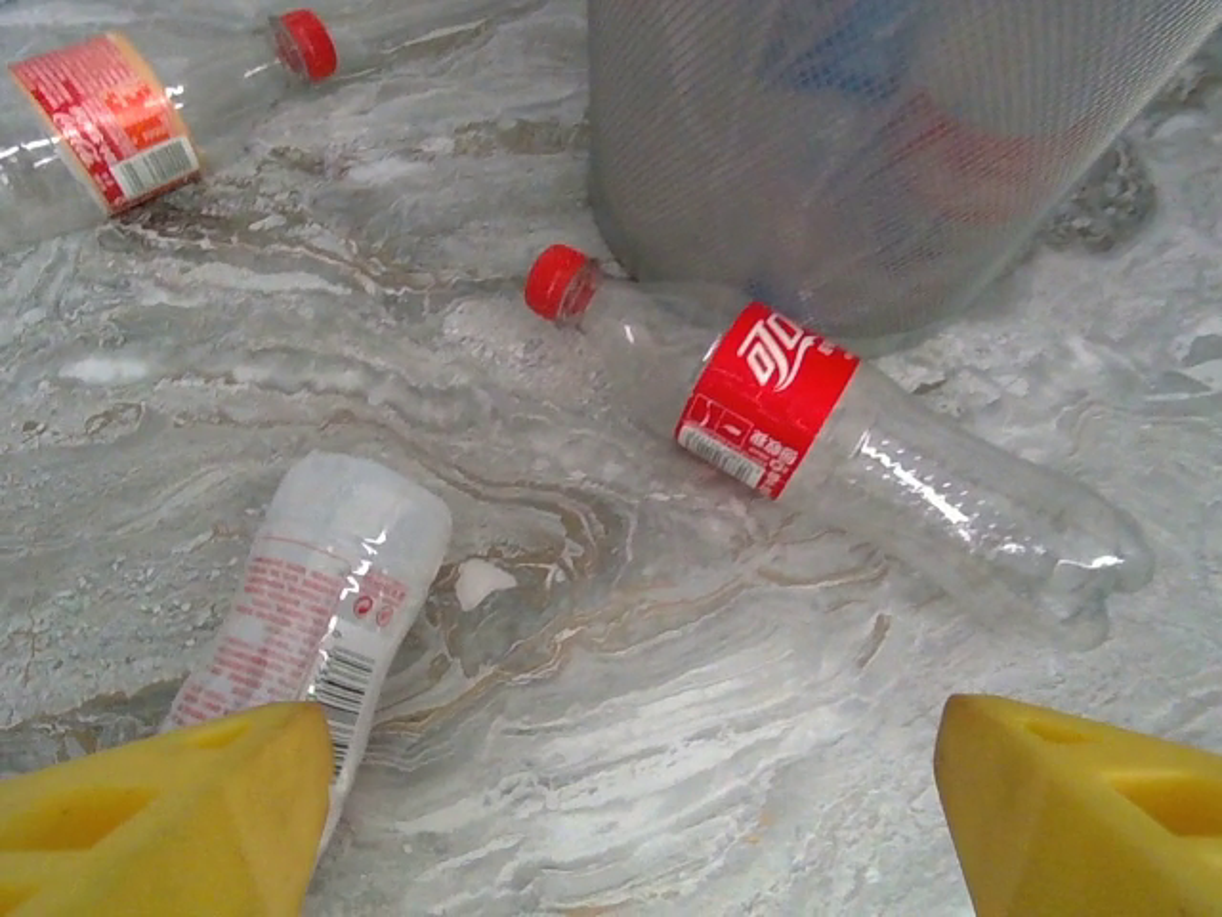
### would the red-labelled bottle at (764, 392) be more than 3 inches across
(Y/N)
N

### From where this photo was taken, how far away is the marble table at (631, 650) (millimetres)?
270 millimetres

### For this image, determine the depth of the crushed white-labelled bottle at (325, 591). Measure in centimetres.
21.4 centimetres

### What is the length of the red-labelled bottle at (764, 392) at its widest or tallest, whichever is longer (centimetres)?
23.7 centimetres

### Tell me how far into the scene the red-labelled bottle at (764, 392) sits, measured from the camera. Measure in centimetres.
25.8 centimetres

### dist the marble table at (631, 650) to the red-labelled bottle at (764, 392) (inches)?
4.1 inches

